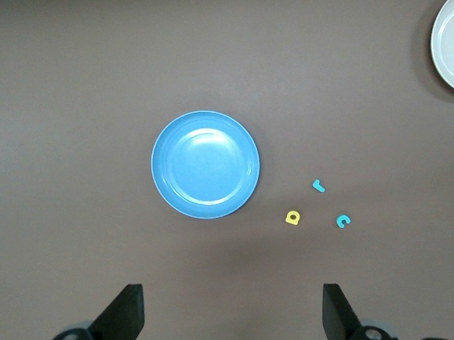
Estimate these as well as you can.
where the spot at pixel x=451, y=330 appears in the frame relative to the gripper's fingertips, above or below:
below
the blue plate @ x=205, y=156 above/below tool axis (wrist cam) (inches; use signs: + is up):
+2.5
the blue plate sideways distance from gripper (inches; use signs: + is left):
+3.2
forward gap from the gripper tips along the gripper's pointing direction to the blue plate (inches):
16.2
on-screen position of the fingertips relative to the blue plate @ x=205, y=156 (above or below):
below
